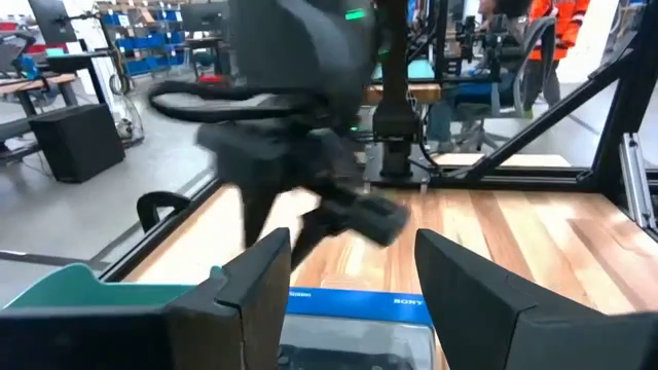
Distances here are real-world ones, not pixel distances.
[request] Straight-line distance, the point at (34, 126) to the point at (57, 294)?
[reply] Approximately 322.5 centimetres.
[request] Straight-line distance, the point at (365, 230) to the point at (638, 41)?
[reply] Approximately 52.7 centimetres.
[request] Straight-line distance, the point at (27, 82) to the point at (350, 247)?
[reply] Approximately 364.2 centimetres.
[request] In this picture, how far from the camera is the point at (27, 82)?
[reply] Somewhere near 281.7 centimetres.
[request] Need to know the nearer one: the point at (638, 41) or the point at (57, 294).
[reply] the point at (57, 294)
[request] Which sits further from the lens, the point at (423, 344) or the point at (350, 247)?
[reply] It would be the point at (350, 247).
